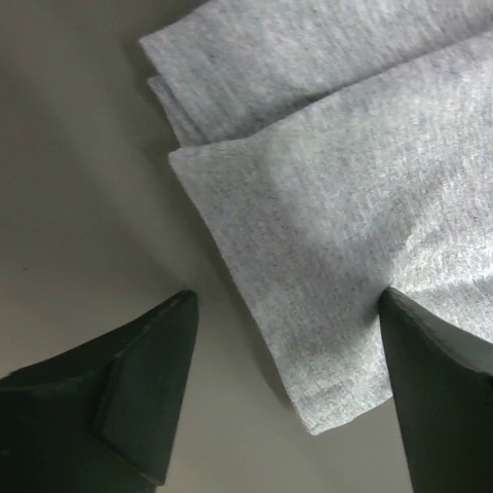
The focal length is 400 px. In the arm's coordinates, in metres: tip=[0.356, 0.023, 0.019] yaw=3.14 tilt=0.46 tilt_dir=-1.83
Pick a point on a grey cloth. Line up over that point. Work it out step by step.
Grey cloth: at (444, 180)
Spot straight below the gripper: (286, 298)
Gap right in the picture ≈ 0.054 m
Gap up in the picture ≈ 0.043 m
Picture right, in the arm's axes = (cos(yaw), sin(yaw)) = (cos(3.14), sin(3.14)) = (-1.000, 0.002)
Picture up, in the arm's axes = (-sin(yaw), cos(yaw)) = (-0.002, -1.000)
Move = gap right × picture right + gap up × picture up = 0.054 × (-1.000, 0.002) + 0.043 × (-0.002, -1.000) = (-0.054, -0.043) m
New position = tip + move = (0.356, 0.023) + (-0.054, -0.043) = (0.302, -0.020) m
Distance to move = √((-0.054)² + (-0.043)²) = 0.069 m
Lined up already (within 0.02 m)? 0.069 ≥ 0.02, so no
